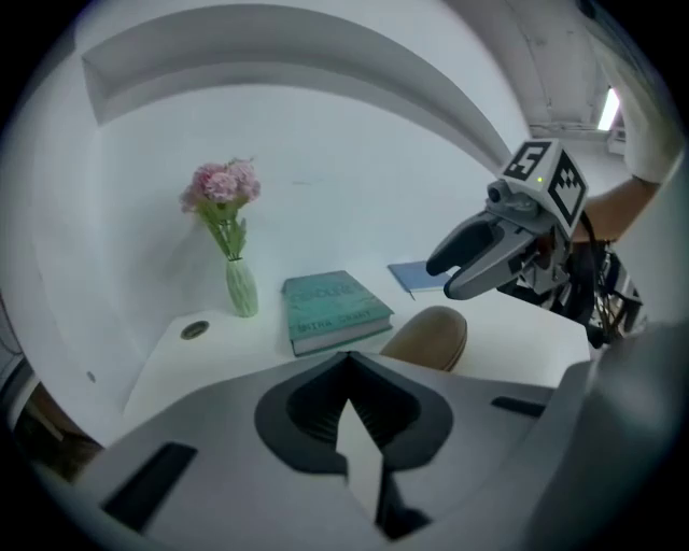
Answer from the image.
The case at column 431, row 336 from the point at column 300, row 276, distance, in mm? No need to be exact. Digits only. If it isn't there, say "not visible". 354
